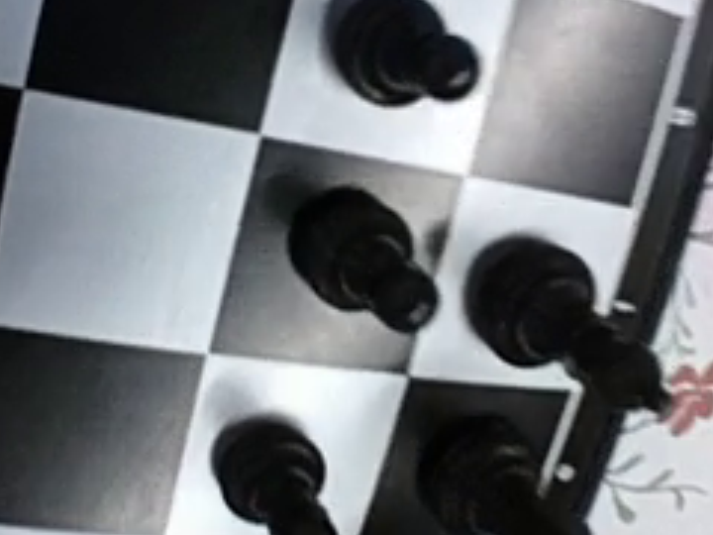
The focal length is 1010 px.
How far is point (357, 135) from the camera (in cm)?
13.8
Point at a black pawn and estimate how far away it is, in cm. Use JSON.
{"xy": [352, 245], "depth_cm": 13.3}
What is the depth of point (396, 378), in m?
0.149
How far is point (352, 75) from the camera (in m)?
0.133
